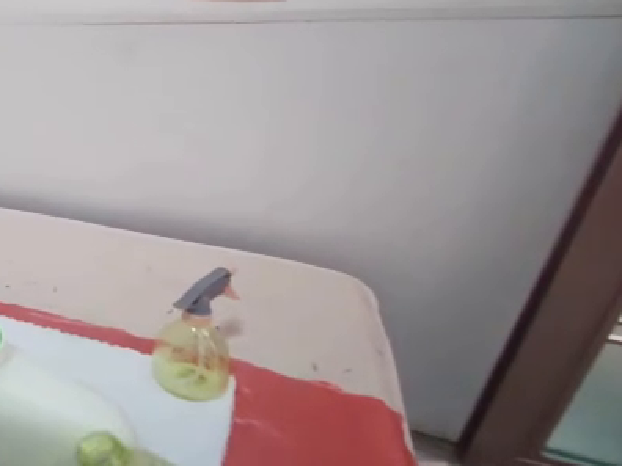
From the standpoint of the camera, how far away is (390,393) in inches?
30.05

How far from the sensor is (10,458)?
32.5 centimetres

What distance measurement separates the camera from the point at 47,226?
898 mm

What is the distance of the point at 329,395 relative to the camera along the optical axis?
704mm

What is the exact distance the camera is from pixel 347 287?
3.128 ft

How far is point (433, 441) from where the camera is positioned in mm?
1304

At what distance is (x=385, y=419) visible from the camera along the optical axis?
2.325 ft

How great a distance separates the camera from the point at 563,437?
122.5cm

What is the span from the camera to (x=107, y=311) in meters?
0.719
